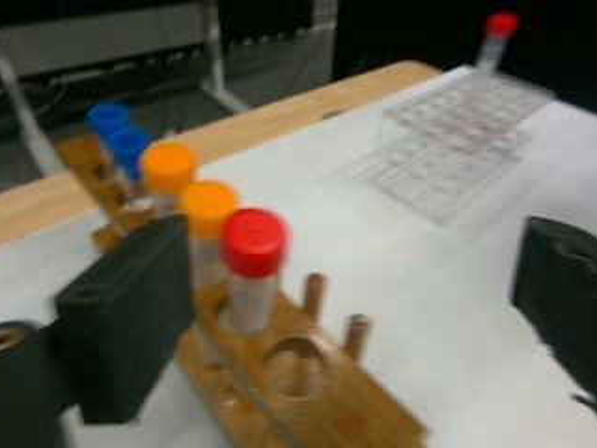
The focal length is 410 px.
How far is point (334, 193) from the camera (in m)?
0.359
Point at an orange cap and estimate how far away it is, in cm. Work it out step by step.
Pixel: (209, 198)
Endpoints: (180, 210), (236, 210)
Size in the image = 236 − 180 = 56 px
Physical size ≈ 1.9 cm
Distance from the camera = focal length × physical size ÷ size in the image = 410 × 1.9 ÷ 56 = 13.9 cm
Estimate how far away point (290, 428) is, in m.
0.126
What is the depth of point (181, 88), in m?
1.878
